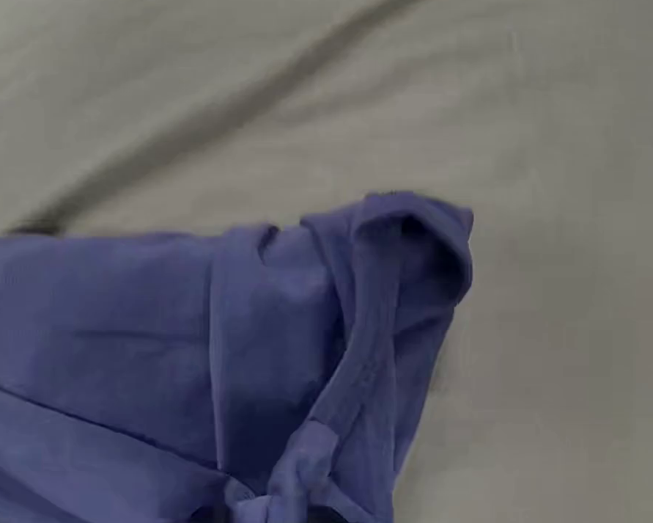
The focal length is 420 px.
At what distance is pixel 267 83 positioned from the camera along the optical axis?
0.787ft

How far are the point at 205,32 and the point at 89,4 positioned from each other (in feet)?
0.666

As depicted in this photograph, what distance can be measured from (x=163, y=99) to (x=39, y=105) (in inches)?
4.74

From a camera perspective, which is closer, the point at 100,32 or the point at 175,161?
the point at 175,161

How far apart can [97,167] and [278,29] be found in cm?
15.5

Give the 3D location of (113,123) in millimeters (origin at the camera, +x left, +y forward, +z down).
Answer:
(131, 235, -93)

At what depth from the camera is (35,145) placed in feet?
0.777

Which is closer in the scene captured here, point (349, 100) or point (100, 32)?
point (349, 100)

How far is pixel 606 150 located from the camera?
21.8 cm

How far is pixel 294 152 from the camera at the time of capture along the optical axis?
22.2 centimetres

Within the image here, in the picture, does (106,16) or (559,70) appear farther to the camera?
(106,16)

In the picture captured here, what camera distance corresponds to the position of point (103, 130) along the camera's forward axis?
233mm

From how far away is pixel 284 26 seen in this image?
26.9 cm

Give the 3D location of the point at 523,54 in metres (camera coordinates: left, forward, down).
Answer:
(-0.140, 0.255, -0.147)

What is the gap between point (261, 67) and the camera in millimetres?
244

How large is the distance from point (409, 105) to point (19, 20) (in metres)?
0.488

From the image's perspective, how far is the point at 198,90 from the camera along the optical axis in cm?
23.8

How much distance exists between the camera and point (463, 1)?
28.4 cm

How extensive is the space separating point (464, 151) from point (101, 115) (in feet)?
0.734

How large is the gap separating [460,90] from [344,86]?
7.0 centimetres

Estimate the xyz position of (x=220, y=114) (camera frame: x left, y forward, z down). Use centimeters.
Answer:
(5.9, 23.1, -8.8)
